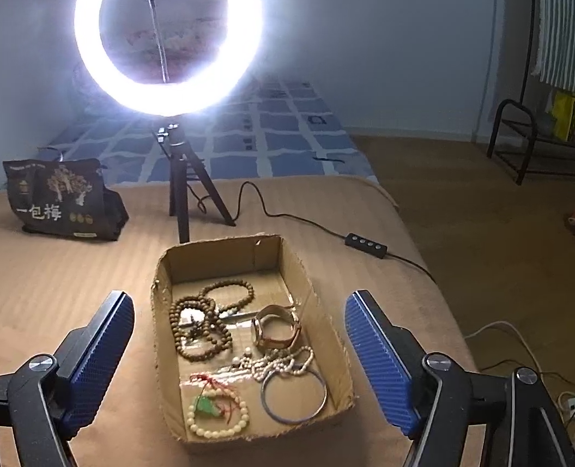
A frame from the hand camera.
Q: Roughly how far is point (485, 18) from point (143, 174) in the actual scene?
A: 1.14 metres
B: 0.36 metres
C: 0.64 metres
D: 2.01 metres
A: D
Q: Point (472, 164) and point (265, 103): which of them is farther from the lens?
A: point (472, 164)
B: point (265, 103)
A: A
Q: What depth would a depth sensor at the camera report for point (448, 276)?
A: 0.96 metres
B: 0.56 metres
A: A
